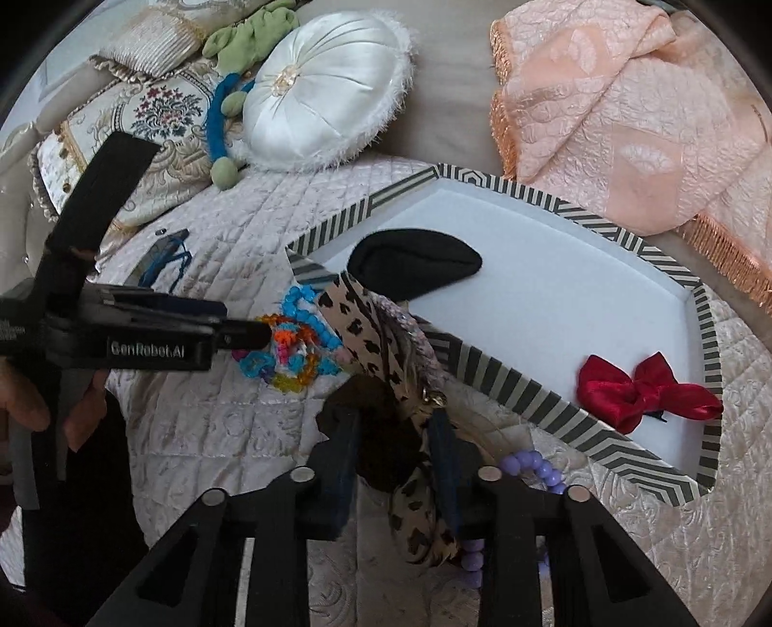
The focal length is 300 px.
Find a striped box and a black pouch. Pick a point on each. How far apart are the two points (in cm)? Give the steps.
Striped box: at (531, 386), depth ~ 12.6 cm
Black pouch: at (415, 265), depth ~ 19.5 cm
Difference across the image ~ 8.6 cm
Depth difference = 19.5 - 12.6 = 6.9 cm
Distance = sqrt(difference across the image**2 + depth difference**2) = sqrt(8.6**2 + 6.9**2) = 11.0 cm
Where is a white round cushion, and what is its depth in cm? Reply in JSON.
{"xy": [328, 92], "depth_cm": 32.8}
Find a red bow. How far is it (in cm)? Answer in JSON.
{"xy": [642, 391], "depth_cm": 12.8}
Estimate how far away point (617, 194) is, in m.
0.257
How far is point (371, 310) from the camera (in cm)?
13.1
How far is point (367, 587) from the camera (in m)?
0.102
